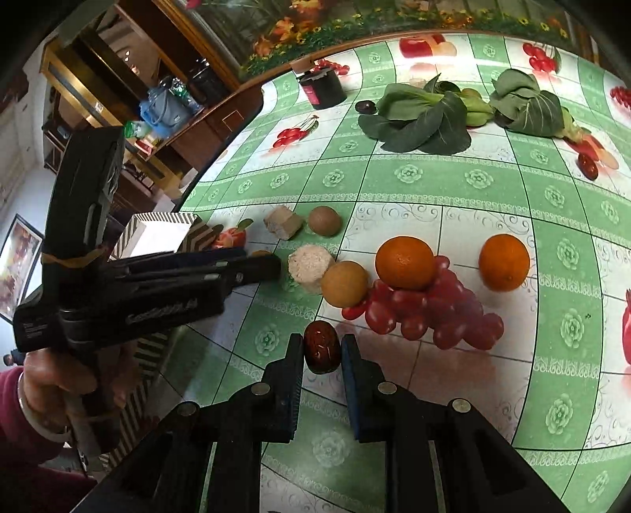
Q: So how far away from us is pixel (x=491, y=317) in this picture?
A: approximately 4.2 inches
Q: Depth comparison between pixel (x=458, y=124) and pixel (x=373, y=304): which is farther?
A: pixel (x=458, y=124)
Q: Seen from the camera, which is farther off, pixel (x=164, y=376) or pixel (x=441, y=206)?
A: pixel (x=164, y=376)
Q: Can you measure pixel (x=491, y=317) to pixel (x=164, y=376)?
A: approximately 10.8 inches
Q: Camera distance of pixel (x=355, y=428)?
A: approximately 2.7 inches
